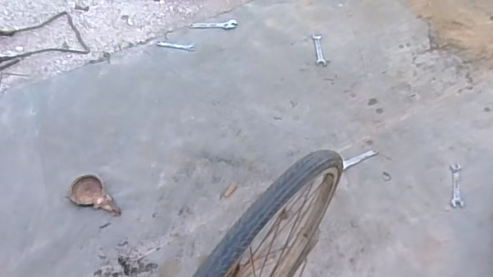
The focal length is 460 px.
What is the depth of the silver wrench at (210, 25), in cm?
179.6
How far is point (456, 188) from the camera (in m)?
1.45
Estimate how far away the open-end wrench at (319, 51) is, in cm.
180.0
